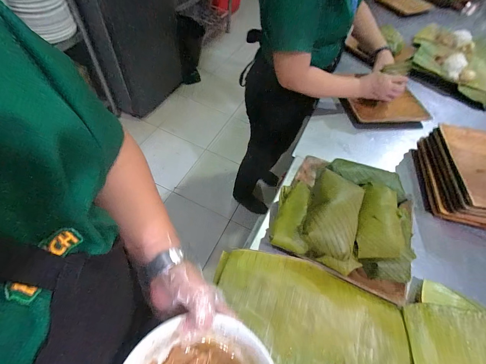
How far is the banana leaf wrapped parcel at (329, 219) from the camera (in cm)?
41.9
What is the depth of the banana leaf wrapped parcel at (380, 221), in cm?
43.1
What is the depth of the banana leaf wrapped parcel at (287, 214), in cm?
46.8
